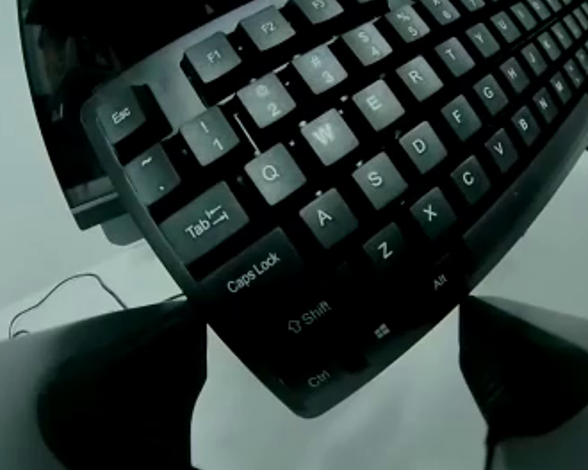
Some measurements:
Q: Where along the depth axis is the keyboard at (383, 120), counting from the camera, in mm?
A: 70 millimeters
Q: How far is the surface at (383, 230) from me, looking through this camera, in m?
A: 0.073 meters
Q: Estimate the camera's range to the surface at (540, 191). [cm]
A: 7.7 centimeters
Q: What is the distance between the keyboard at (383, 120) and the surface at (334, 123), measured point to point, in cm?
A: 1.5 centimeters
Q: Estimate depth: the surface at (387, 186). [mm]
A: 72 millimeters
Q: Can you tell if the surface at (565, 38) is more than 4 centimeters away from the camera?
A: Yep
